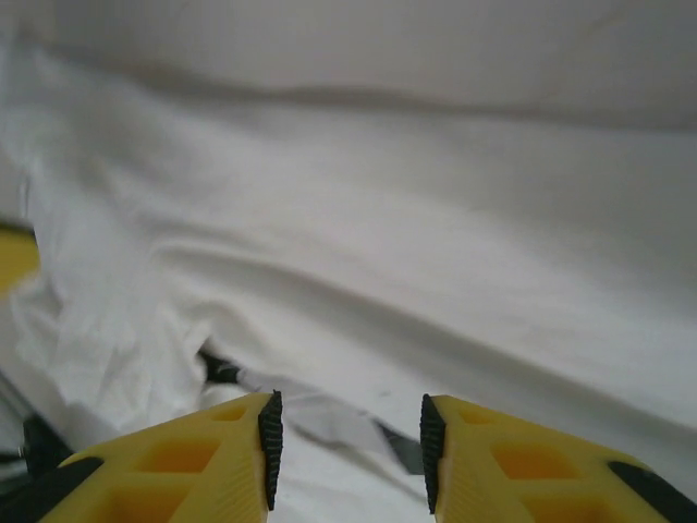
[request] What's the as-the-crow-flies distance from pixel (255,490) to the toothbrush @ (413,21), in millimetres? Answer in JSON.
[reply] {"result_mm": null}
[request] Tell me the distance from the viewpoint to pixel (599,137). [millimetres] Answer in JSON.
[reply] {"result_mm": 120}
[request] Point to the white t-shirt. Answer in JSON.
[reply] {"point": [457, 218]}
